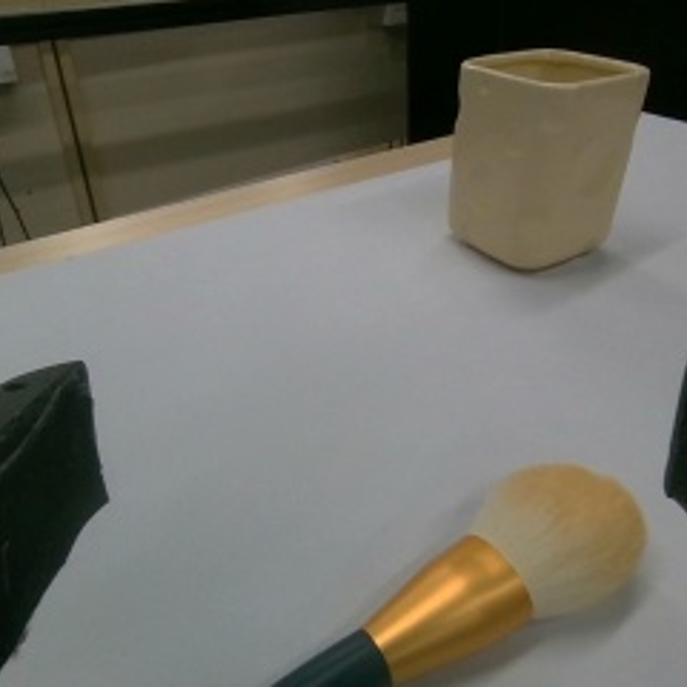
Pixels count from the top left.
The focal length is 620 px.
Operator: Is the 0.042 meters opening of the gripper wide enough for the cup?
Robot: no
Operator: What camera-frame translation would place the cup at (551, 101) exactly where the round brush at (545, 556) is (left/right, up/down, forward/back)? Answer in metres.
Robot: left: 0.05 meters, down: 0.18 meters, back: 0.13 meters
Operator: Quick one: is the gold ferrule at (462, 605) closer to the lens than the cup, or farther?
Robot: closer
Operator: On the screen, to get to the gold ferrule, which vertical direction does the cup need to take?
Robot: down
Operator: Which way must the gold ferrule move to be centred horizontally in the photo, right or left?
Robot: left
